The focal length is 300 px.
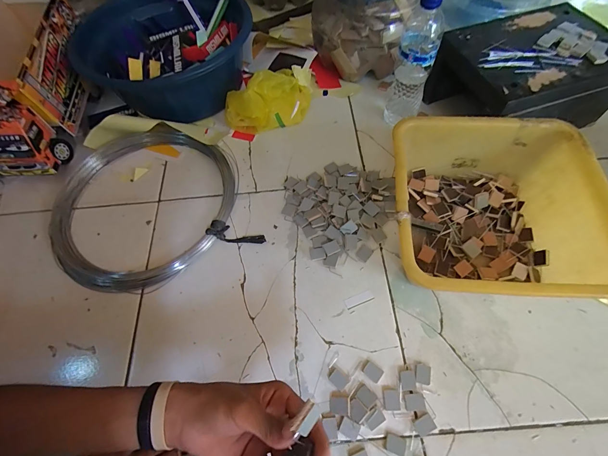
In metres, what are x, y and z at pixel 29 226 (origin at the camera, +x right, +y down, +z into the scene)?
(-0.519, -0.003, 0.560)

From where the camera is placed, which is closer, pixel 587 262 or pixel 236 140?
pixel 587 262

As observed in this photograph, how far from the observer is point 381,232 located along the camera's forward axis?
0.504 m

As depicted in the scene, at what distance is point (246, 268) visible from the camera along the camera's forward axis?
0.495 metres

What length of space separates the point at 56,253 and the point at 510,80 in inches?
31.82

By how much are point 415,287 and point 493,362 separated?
137 mm

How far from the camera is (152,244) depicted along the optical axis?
20.47 inches

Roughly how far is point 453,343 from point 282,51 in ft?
2.169

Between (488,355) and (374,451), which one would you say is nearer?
(374,451)

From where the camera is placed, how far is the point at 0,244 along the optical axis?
1.777ft

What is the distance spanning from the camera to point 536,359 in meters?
0.405

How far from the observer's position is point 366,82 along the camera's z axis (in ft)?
2.197

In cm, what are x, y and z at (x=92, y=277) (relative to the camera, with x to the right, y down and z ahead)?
(-35.3, 8.2, 49.4)

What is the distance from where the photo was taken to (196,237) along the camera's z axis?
20.23 inches

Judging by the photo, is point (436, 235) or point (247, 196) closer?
point (436, 235)

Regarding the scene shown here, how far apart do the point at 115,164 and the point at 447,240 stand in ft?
2.115

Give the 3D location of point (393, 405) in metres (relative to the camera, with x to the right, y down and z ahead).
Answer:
(0.118, 0.233, 0.390)

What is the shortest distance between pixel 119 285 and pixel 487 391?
1.865 feet

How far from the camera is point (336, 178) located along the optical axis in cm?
54.5

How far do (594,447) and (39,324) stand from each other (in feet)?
2.575

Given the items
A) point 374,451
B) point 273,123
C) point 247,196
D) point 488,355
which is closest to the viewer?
point 374,451

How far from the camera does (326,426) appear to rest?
0.385 metres

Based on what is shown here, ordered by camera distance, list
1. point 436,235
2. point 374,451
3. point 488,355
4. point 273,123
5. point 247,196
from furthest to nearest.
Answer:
1. point 273,123
2. point 247,196
3. point 436,235
4. point 488,355
5. point 374,451
